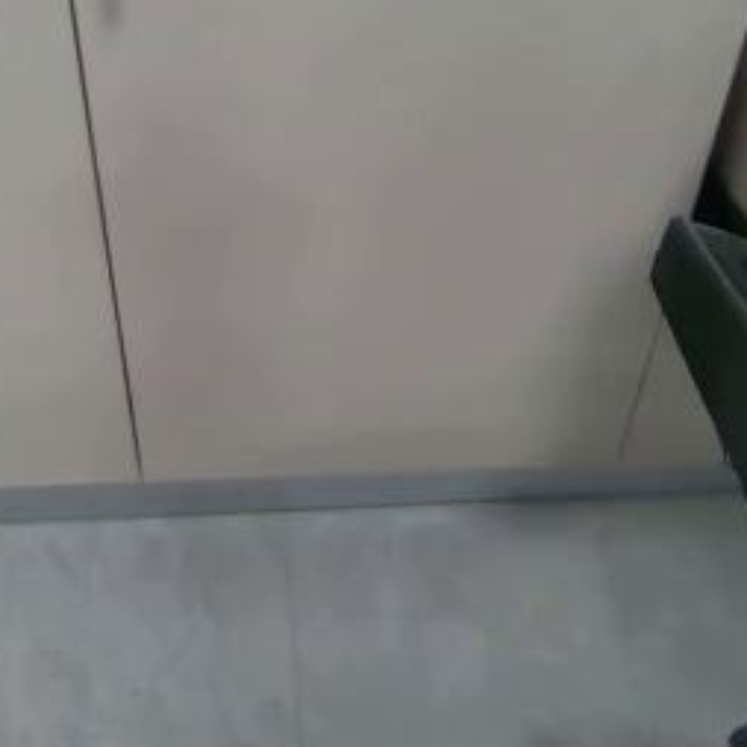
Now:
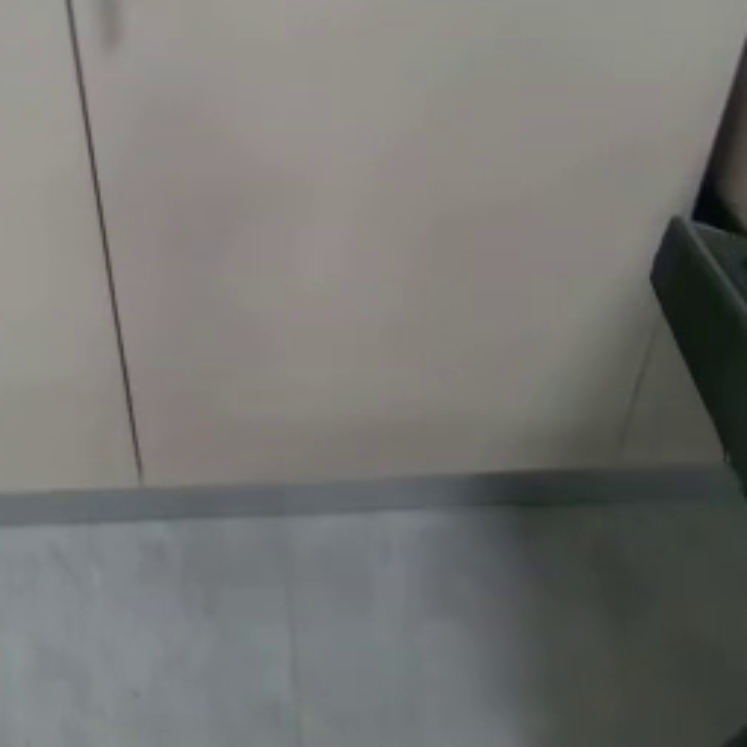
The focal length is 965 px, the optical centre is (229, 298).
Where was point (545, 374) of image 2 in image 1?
[548, 367]
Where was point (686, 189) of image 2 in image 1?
[686, 186]
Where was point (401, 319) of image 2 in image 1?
[403, 309]
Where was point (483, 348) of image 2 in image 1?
[485, 339]
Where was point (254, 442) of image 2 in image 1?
[254, 436]
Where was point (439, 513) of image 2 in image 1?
[438, 510]
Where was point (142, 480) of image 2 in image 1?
[141, 477]
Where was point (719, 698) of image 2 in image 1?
[724, 695]
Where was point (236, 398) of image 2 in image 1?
[236, 391]
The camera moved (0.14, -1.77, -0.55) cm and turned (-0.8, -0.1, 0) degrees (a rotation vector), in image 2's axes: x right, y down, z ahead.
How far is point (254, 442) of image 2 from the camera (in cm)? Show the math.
Same point in image 1: (254, 436)
Lens distortion: small
Corrected for the turn = (254, 436) rotated by (0.8, 0.1, 0) degrees = (256, 422)
Shift in y = 422 - 442 = -20 px
Pixels from centre = 422 - 298 = 124 px
Depth = (focal length · move down - pixels from centre · move ahead) / shift = (965 · (-1.77) - 124 · (-0.55)) / (-20) = (-1708.05 - (-68.2)) / (-20) = -1639.85 / (-20) = 82.0 cm
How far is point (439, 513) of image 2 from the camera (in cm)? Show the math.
Same point in image 1: (438, 510)
Lens distortion: small
Corrected for the turn = (438, 510) rotated by (0.8, 0.1, 0) degrees = (439, 496)
Shift in y = 496 - 513 = -17 px
Pixels from centre = 496 - 298 = 198 px
Depth = (focal length · move down - pixels from centre · move ahead) / shift = (965 · (-1.77) - 198 · (-0.55)) / (-17) = (-1708.05 - (-108.9)) / (-17) = -1599.15 / (-17) = 94.1 cm
